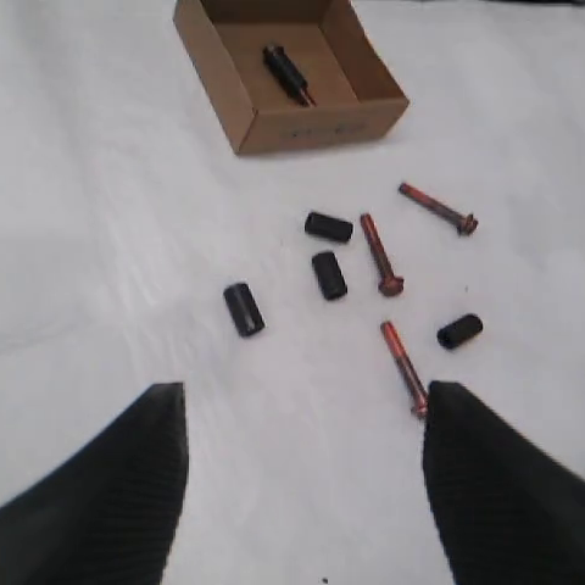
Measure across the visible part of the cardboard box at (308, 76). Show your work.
Physical size ≈ 15.7 cm
Endpoints: (200, 76), (390, 76)
Size in pixels = 390 − 200 = 190 px
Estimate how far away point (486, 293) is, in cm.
48.6
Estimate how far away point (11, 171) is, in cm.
38.2
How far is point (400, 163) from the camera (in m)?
0.52
